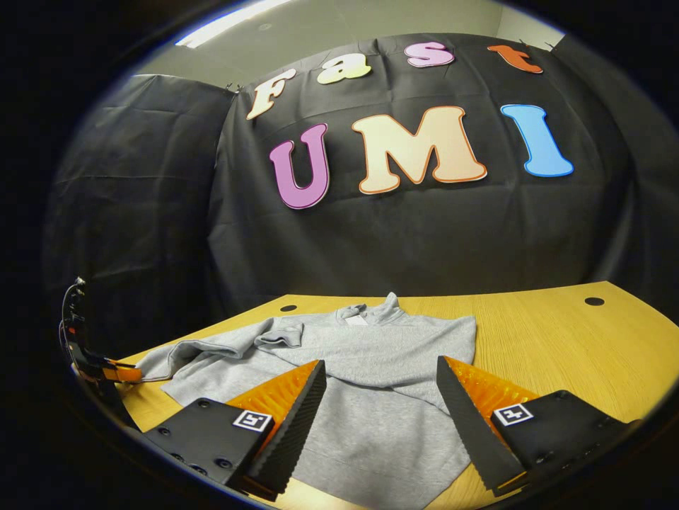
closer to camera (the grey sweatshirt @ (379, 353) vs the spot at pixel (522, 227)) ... the grey sweatshirt @ (379, 353)
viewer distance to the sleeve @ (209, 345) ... 38 cm
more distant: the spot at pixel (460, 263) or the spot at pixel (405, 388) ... the spot at pixel (460, 263)
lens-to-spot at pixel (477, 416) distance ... 6 cm
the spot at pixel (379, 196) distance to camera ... 62 cm
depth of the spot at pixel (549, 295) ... 37 cm
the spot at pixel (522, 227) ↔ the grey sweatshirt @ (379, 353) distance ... 50 cm
